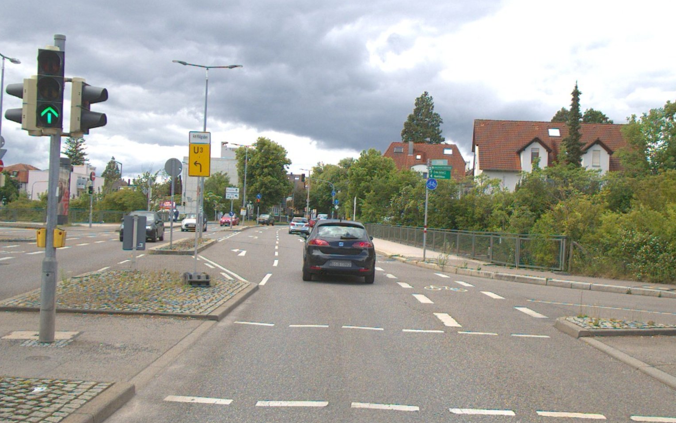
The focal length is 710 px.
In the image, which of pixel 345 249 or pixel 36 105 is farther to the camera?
pixel 345 249

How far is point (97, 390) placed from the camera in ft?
18.7

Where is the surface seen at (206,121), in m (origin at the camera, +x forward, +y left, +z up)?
(35.46, 6.51, 4.26)

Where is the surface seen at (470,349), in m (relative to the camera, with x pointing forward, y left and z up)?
(8.56, -1.60, -1.59)

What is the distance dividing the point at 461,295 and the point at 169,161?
13026 millimetres

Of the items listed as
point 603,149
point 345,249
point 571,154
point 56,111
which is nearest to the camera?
point 56,111

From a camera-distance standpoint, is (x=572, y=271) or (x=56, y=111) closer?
(x=56, y=111)

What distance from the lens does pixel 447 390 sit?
6.49 meters

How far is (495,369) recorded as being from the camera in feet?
24.4

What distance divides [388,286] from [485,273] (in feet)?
19.3

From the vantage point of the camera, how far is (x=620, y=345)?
9020mm

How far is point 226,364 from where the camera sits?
727cm

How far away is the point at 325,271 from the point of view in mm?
16604

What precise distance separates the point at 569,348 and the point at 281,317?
4.17 metres

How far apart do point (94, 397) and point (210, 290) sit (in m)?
7.56

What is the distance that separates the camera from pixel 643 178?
20.1 m

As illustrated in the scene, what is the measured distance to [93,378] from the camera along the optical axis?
6.46 m

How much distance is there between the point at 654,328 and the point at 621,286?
7.83 m

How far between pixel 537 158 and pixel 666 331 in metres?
57.9

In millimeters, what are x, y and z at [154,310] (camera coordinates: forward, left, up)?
(10195, 2599, -1335)

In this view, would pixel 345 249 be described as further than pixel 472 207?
No

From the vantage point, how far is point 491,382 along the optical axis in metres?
6.85

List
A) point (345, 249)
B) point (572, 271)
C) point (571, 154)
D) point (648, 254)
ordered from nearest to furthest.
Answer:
point (345, 249) → point (648, 254) → point (572, 271) → point (571, 154)
